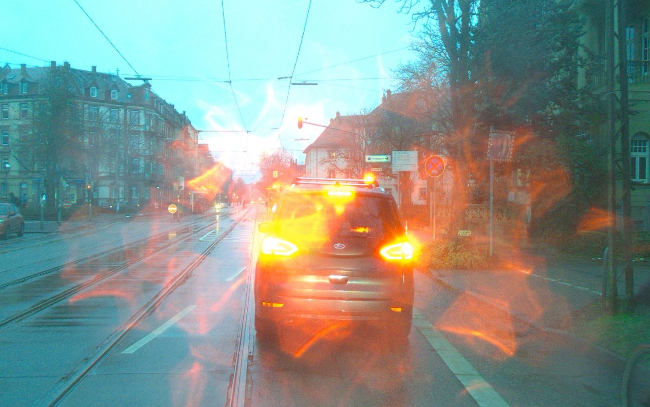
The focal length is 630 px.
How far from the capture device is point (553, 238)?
1852 cm

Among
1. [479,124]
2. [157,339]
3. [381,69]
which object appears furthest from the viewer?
[381,69]

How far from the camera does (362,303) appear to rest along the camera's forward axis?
666cm

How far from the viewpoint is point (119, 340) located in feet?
23.3

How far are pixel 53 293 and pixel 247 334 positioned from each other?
5.48m

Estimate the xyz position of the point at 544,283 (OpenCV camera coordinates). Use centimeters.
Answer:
(432, 151, 1259)

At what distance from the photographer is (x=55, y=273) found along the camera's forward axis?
1361 centimetres

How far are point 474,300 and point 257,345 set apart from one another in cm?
564

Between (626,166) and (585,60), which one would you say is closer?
(626,166)

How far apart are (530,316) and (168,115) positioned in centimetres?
4179

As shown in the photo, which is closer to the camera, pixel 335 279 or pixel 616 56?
pixel 335 279

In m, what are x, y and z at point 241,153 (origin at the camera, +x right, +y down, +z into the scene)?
(-6.43, -3.68, 48.62)

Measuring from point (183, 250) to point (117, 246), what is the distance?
25.9 m

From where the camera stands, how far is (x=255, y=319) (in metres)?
6.65

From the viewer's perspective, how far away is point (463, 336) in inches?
304

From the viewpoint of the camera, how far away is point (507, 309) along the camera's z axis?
10.0m

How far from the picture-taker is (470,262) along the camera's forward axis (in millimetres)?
15620

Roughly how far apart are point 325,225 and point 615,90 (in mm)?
4266

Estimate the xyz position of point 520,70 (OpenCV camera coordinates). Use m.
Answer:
(6.56, -4.24, 21.36)

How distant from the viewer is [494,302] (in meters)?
10.8

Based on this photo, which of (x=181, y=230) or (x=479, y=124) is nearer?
(x=479, y=124)

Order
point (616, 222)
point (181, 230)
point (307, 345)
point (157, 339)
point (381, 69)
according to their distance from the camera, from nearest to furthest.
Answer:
point (307, 345), point (157, 339), point (616, 222), point (381, 69), point (181, 230)

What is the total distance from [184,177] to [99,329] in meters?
49.5
